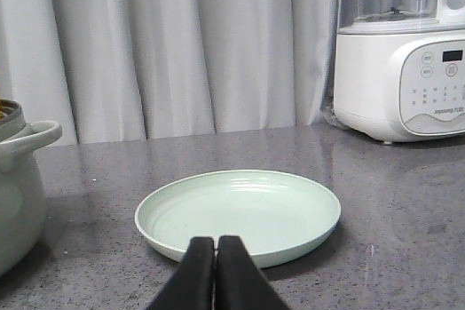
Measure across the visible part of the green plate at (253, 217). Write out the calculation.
True size ≈ 19.4 cm
Endpoints: (137, 209), (335, 224)
Size in the image = √((335 − 137)² + (224 − 209)²) = 199 px
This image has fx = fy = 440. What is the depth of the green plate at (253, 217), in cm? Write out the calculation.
Depth = focal length × true size ÷ size in the image = 440 × 19.4 ÷ 199 = 42.9 cm
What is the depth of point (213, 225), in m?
0.449
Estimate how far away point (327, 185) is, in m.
0.552
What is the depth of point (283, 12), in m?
0.783
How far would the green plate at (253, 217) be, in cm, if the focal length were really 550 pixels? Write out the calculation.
Depth = focal length × true size ÷ size in the image = 550 × 19.4 ÷ 199 = 53.6 cm
